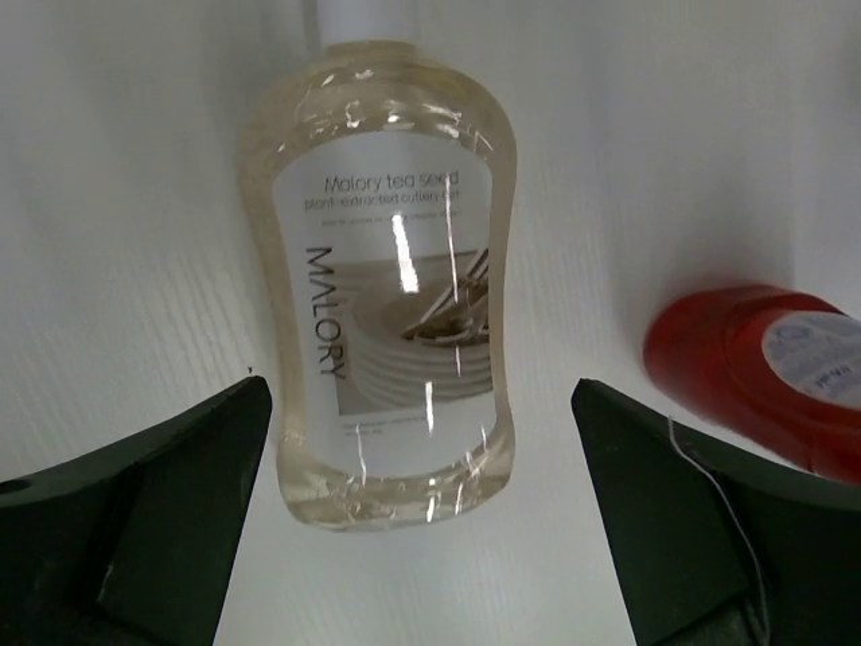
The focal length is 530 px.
The real-world length of the label near (384, 211) comes to approximately 11.2 centimeters.
The label near (384, 211) is roughly 6.1 centimeters across.
The z-distance from the camera to the label near (384, 211) is 15.6 centimeters.
From where the picture was taken, the red bottle near (760, 357) is about 19.0 centimeters away.
The estimated depth of the white cylinder near (345, 20) from the camera is 15.5 centimeters.
